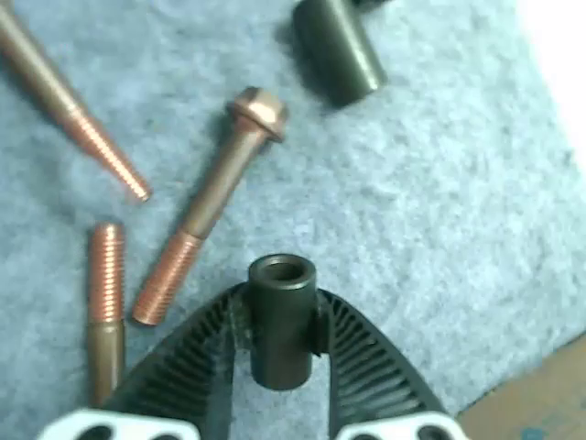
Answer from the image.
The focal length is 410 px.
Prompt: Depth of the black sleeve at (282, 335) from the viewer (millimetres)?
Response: Depth: 109 millimetres.

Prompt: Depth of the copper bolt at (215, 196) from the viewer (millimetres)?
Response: Depth: 120 millimetres.

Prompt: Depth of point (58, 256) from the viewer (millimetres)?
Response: Depth: 119 millimetres.

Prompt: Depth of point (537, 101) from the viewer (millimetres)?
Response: Depth: 157 millimetres.

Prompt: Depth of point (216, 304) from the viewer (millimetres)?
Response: Depth: 111 millimetres.

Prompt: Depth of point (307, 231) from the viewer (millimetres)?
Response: Depth: 137 millimetres.

